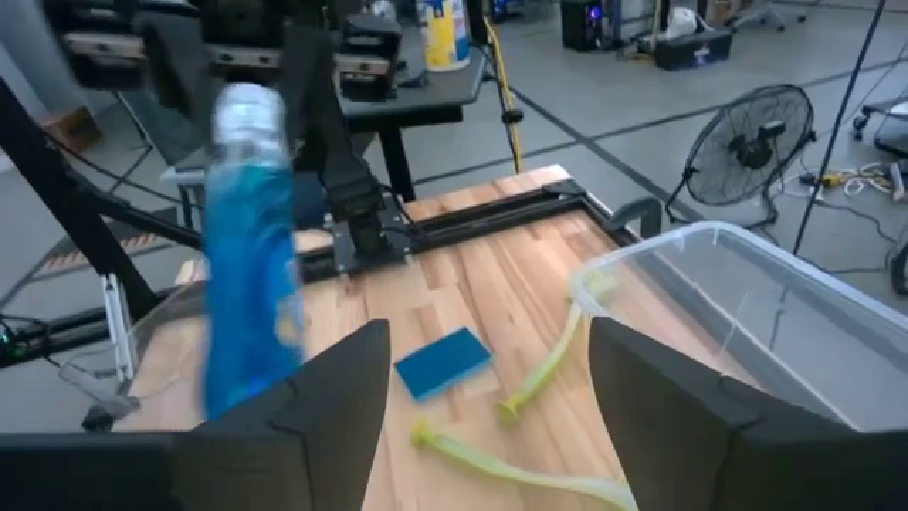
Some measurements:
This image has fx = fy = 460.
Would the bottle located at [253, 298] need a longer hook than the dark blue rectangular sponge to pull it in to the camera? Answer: no
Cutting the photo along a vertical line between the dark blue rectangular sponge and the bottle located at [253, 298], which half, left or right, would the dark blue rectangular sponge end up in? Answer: right
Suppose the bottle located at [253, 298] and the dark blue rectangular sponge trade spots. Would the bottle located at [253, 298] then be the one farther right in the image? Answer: yes
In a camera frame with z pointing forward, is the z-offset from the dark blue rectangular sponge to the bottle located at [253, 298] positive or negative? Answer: negative
